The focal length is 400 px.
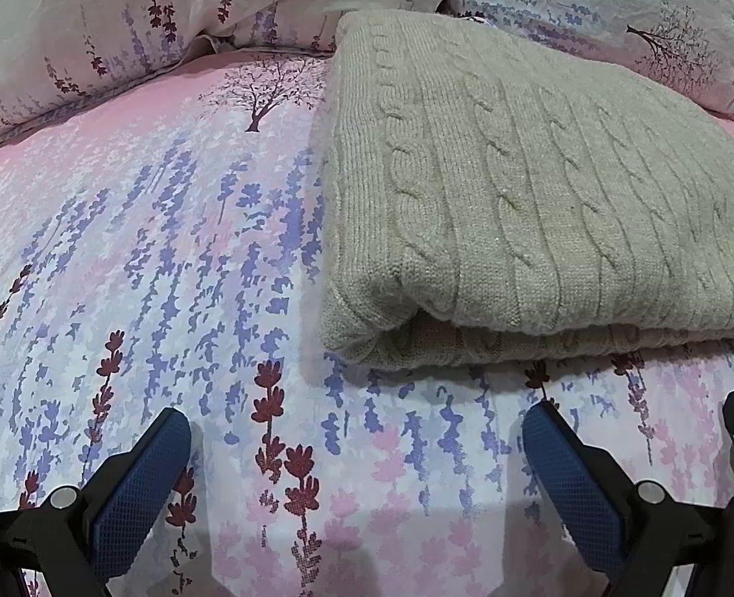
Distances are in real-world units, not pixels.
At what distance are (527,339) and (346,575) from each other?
0.085 m

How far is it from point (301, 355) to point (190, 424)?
0.136 ft

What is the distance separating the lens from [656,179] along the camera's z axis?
4.45 inches

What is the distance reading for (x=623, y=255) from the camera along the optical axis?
0.095 m

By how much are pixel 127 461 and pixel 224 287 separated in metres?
0.075

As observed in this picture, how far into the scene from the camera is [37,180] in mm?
194

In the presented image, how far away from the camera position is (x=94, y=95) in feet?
0.811

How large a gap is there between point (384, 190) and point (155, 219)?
0.366ft

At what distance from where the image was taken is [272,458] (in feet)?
0.347

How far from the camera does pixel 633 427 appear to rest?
11.2 centimetres

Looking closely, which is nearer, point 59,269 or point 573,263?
point 573,263

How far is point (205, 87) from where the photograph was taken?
22.8 centimetres

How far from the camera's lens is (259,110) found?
0.206 m

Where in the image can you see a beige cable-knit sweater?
(541, 200)

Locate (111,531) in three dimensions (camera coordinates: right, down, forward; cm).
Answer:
(-5.1, 4.7, 5.9)

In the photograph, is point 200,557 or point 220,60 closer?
point 200,557

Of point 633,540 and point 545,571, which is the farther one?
point 545,571

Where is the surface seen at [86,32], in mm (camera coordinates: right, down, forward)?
(-202, -195, 190)
